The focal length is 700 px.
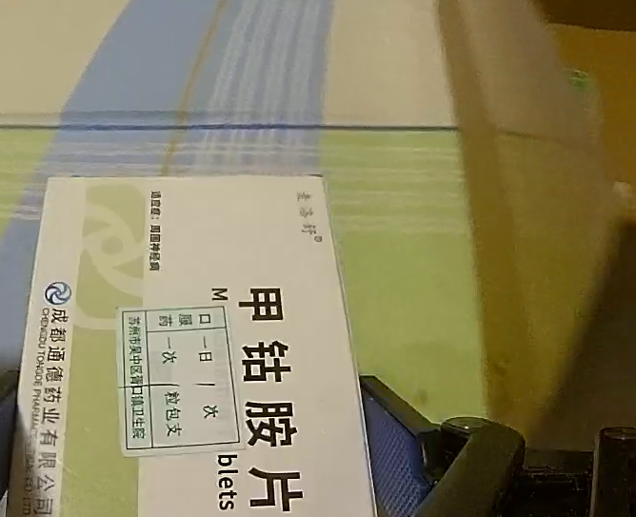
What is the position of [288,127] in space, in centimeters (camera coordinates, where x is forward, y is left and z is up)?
(35.7, 1.4, 6.6)

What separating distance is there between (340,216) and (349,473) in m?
0.202

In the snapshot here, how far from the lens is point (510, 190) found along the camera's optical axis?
221mm

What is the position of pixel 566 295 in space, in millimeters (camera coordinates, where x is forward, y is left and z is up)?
(157, -58, -9)

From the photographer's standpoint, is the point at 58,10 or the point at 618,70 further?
the point at 58,10

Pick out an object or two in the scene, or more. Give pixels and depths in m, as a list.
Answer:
- white medicine box (193,360): 0.128 m

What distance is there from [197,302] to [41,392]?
0.114ft

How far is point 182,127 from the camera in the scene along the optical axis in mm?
358

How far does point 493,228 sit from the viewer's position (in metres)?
0.252

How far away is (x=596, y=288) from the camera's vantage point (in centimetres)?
13.9

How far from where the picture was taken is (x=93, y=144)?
34.9cm

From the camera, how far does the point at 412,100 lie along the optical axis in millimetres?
374

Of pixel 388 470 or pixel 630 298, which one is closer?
pixel 388 470

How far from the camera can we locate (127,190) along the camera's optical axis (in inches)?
5.98

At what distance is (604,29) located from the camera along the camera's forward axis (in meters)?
0.424

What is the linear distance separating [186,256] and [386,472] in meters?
0.059

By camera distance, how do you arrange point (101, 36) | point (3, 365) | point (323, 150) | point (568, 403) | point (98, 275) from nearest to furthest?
point (98, 275)
point (568, 403)
point (3, 365)
point (323, 150)
point (101, 36)

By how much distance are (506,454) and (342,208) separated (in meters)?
0.233
